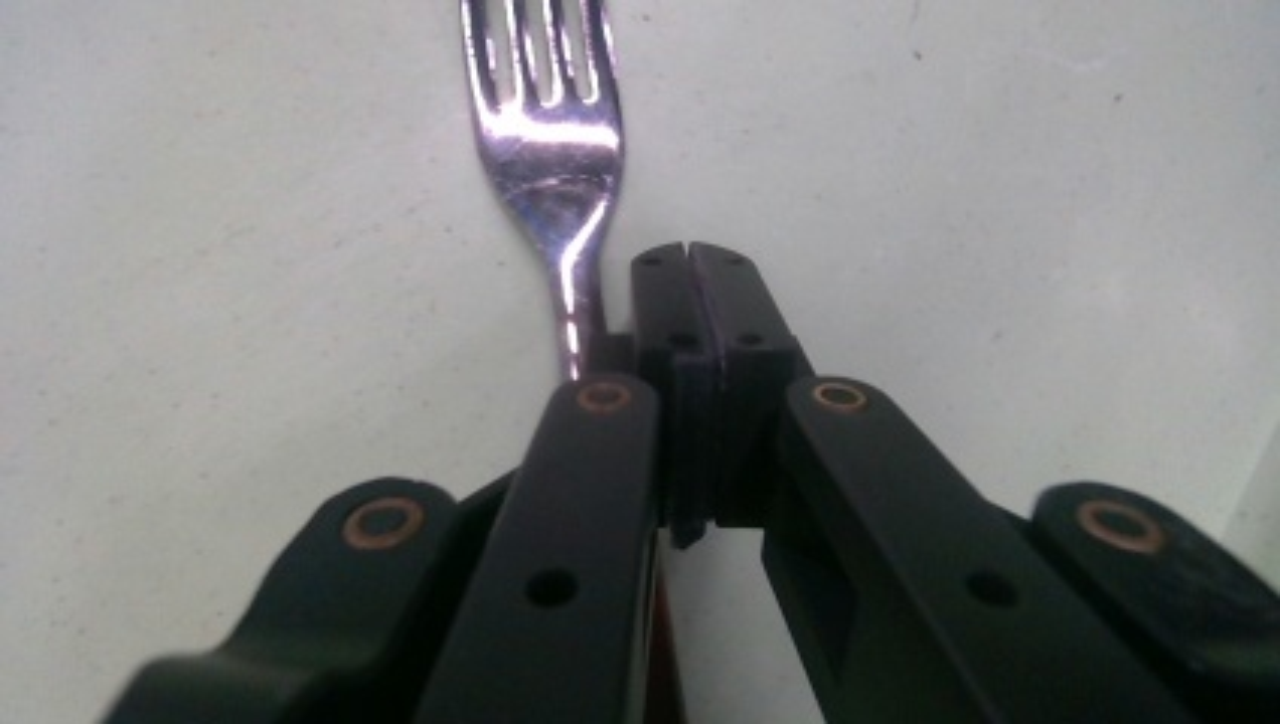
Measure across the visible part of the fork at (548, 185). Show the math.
Actual size: about 2.0 cm
Edge pixels: (499, 192), (621, 176)
Apparent size = sqrt((621 - 499)^2 + (192 - 176)^2) = 123 px
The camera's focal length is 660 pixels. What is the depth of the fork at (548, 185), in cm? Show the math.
Depth = focal length * actual size / apparent size = 660 * 2.0 / 123 = 10.7 cm
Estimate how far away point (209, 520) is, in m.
0.096
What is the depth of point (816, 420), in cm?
7.6
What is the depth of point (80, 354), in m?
0.094
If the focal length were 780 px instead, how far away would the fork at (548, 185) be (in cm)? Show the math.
Depth = focal length * actual size / apparent size = 780 * 2.0 / 123 = 12.7 cm
